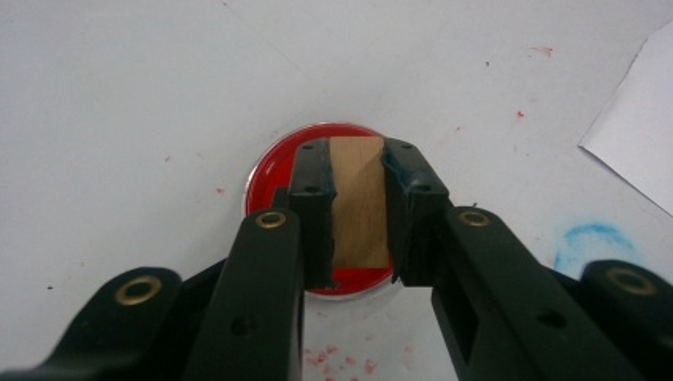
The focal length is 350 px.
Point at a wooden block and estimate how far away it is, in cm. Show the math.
Pixel: (357, 205)
Endpoints: (357, 136), (361, 266)
Size in pixels = √((361 − 357)² + (266 − 136)²) = 130 px
Actual size ≈ 3.9 cm
Distance from the camera = focal length × actual size / size in pixels = 350 × 3.9 / 130 = 10.5 cm
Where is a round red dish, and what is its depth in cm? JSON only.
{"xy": [272, 172], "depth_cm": 15.3}
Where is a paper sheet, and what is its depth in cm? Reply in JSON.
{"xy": [627, 138], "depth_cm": 17.2}
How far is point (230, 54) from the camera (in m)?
0.189
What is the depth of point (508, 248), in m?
0.069
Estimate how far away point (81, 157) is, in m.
0.171
